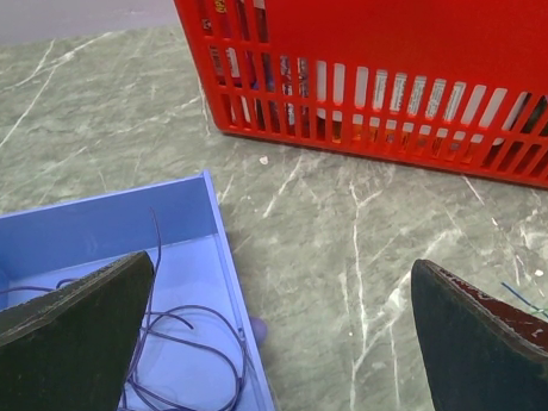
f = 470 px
Turning the camera which way, right or left, would fail to move the red basket at (406, 43) toward the centre of the frame?
A: right B: left
Answer: B: left
Measured horizontally, which side edge of the photo is a longer distance from the blue tray at (43, 246): right or left?
A: right B: left
Answer: A: right
